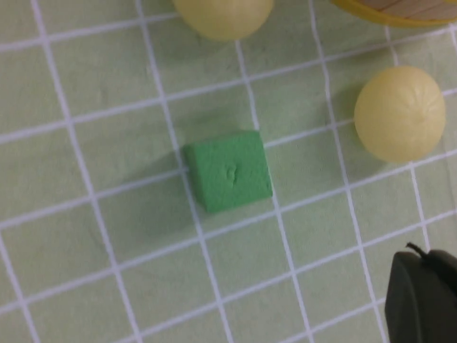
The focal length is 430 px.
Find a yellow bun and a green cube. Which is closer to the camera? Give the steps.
Yellow bun: at (399, 110), depth ≈ 23.1 cm
Green cube: at (225, 158), depth ≈ 20.8 cm
Comparison: 20.8 < 23.1
Closer: green cube
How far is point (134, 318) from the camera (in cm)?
23.5
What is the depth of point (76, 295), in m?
0.23
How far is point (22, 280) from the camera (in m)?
0.22
